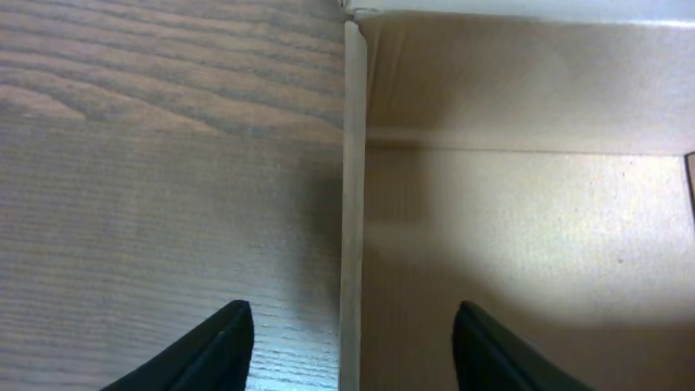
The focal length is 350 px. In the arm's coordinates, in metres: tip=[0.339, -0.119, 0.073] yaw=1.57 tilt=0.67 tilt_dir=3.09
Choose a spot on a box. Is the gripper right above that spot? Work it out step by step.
Box: pixel (576, 141)
Spot straight below the gripper: (340, 298)
Gap right in the picture ≈ 0.118 m
Gap up in the picture ≈ 0.078 m
Picture right, in the arm's axes = (cos(yaw), sin(yaw)) = (cos(1.57), sin(1.57)) = (0.001, 1.000)
Picture up, in the arm's axes = (-sin(yaw), cos(yaw)) = (-1.000, 0.001)
Move = gap right × picture right + gap up × picture up = 0.118 × (0.001, 1.000) + 0.078 × (-1.000, 0.001) = (-0.078, 0.118) m
Goal = tip + move = (0.339, -0.119) + (-0.078, 0.118) = (0.261, -0.001) m
Distance to move = √((-0.078)² + 0.118²) = 0.141 m
Lined up (within 0.02 m)? 0.141 ≥ 0.02, so no
